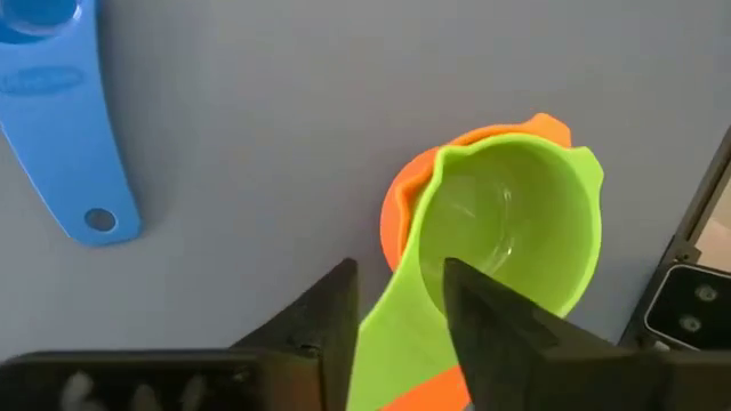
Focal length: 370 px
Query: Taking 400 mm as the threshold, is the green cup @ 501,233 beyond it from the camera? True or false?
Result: False.
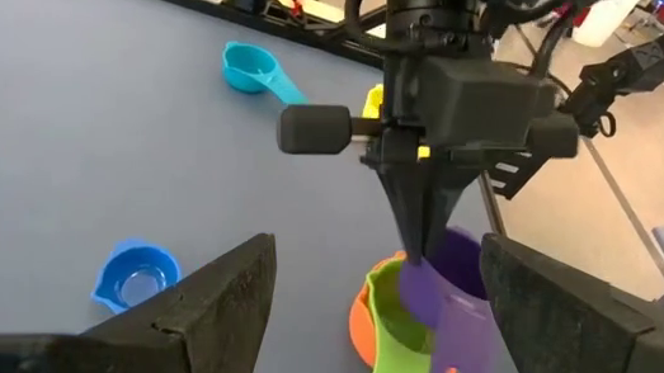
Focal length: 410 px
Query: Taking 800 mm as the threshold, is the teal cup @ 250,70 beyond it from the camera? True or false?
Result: False.
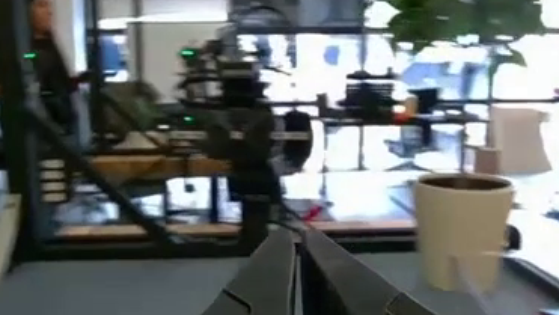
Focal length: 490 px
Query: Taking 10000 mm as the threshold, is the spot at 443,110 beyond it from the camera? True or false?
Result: False.
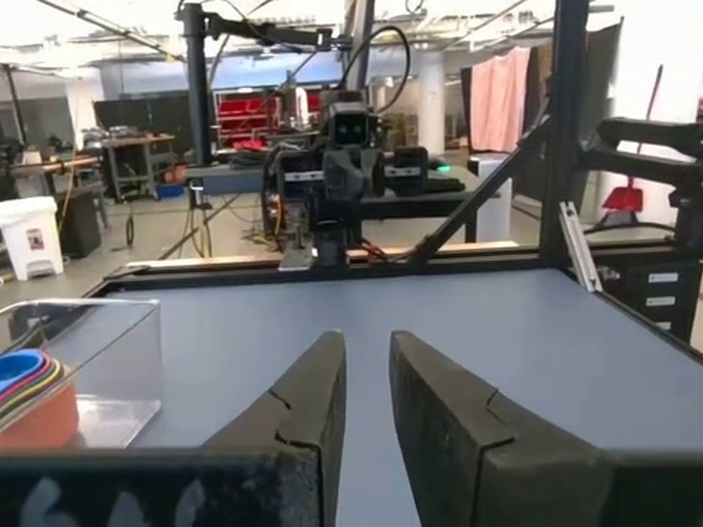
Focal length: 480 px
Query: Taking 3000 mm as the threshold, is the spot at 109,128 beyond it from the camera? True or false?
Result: True.
